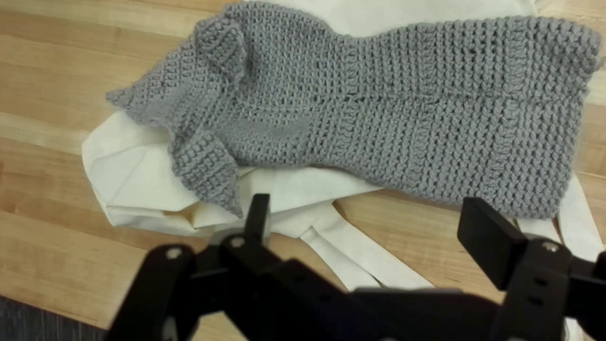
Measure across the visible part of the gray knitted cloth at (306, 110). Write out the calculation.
Physical size: about 38.8 cm
Endpoints: (109, 100), (578, 126)
Apparent size = sqrt((578 - 109)^2 + (126 - 100)^2) = 470 px
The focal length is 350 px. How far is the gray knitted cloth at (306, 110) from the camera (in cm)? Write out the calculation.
Distance = focal length * physical size / apparent size = 350 * 38.8 / 470 = 28.9 cm
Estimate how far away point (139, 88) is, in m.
0.313
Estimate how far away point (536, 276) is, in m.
0.093
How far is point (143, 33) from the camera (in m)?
0.331
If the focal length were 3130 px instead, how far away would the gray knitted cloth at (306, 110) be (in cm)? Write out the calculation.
Distance = focal length * physical size / apparent size = 3130 * 38.8 / 470 = 258.4 cm
